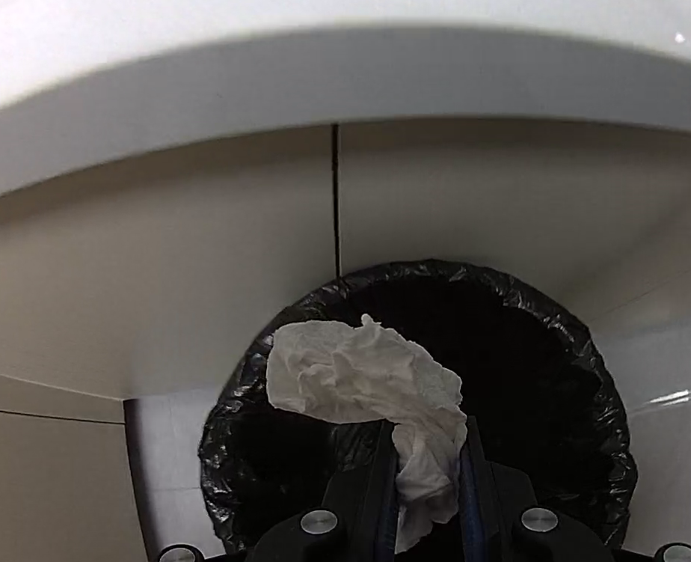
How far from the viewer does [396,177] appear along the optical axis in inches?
7.84

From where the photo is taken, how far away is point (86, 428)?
2.075ft

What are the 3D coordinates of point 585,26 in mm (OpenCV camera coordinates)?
(59, -70, 97)

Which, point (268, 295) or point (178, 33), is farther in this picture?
point (268, 295)

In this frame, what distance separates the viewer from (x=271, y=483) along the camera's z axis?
28.4 centimetres

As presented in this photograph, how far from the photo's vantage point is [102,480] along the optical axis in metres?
0.637

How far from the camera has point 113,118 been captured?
0.353ft

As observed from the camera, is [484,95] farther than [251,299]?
No

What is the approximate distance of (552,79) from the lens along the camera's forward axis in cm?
11.2

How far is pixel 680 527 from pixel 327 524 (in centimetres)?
118.4

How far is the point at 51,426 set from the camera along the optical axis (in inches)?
21.10

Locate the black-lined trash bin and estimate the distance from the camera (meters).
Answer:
[588, 359], 0.280 meters

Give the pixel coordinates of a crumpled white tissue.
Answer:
[367, 377]

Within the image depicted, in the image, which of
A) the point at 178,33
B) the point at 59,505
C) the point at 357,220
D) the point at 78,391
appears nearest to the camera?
the point at 178,33

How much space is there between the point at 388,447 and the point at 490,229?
190 millimetres

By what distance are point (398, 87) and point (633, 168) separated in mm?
153

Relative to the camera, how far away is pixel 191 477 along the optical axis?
31.58 inches

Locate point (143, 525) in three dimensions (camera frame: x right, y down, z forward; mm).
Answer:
(-428, 467, 767)

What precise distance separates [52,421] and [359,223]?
0.572m
